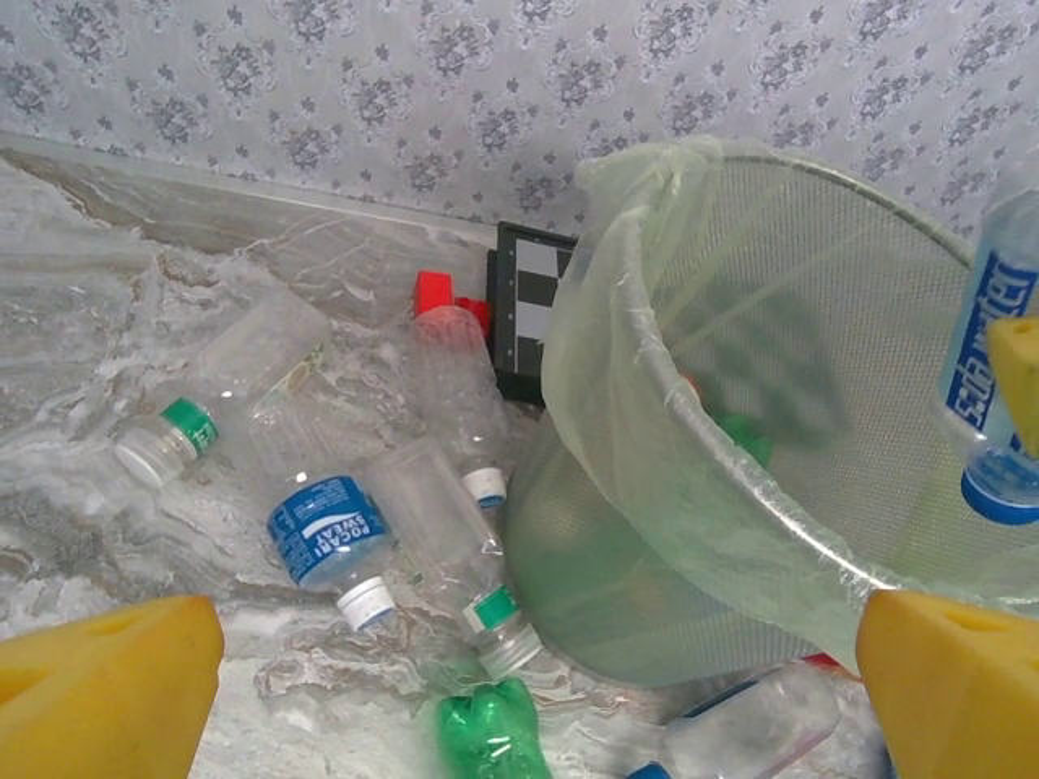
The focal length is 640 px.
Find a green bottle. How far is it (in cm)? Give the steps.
Pixel: (489, 726)
Endpoints: (440, 749), (536, 726)
Size in pixels = √((536 − 440)² + (749 − 726)²) = 99 px
True size ≈ 5.7 cm
Depth = focal length × true size ÷ size in pixels = 640 × 5.7 ÷ 99 = 36.8 cm
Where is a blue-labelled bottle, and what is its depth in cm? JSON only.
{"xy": [1012, 283], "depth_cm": 19.8}
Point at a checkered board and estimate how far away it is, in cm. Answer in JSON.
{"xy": [528, 263], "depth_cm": 60.4}
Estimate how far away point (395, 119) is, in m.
0.591
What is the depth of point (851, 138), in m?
0.646
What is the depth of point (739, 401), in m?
0.503
